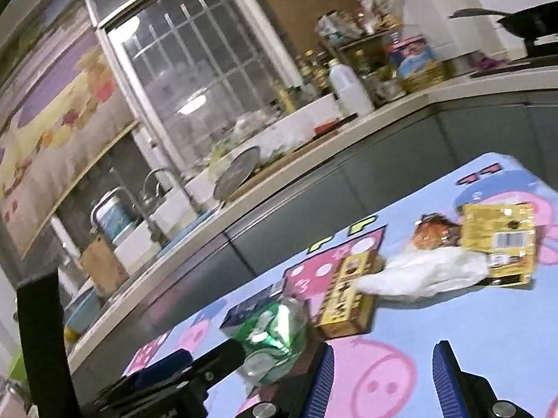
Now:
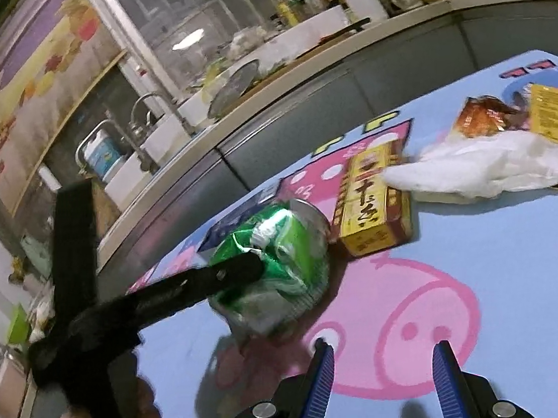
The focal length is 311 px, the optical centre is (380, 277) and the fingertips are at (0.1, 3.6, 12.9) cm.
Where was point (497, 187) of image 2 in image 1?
[433, 290]
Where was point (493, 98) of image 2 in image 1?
[440, 215]
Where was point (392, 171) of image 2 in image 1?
[362, 280]
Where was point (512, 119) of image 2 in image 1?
[454, 231]
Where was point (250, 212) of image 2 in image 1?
[263, 302]
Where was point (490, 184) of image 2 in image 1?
[428, 288]
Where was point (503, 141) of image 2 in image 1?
[439, 256]
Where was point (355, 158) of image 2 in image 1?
[342, 261]
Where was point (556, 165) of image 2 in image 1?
[477, 269]
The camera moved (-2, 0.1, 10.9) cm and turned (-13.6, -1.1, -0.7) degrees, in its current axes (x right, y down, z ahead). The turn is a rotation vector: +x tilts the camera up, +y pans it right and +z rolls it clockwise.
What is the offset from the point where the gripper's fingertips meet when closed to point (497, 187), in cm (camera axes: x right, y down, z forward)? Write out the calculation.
Match in image 1: (433, 290)
Lens distortion: too large to triangulate
Estimated depth ≈ 19.4 cm
Right of the camera ≈ 7.9 cm
Down from the camera ≈ -6.1 cm
From the fingertips = (right, down, depth) − fingertips = (7.9, -6.1, 19.4) − (0.1, 3.6, 12.9) = (7.8, -9.7, 6.5) cm
Between the fingers? no
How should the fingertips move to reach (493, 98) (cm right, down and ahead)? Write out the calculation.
Match in image 1: (440, 215)
Lens distortion: too large to triangulate
Estimated depth ≈ 23.6 cm
Right of the camera ≈ 10.3 cm
Down from the camera ≈ -16.4 cm
From the fingertips = (right, down, depth) − fingertips = (10.3, -16.4, 23.6) − (0.1, 3.6, 12.9) = (10.2, -20.0, 10.7) cm
Between the fingers? no
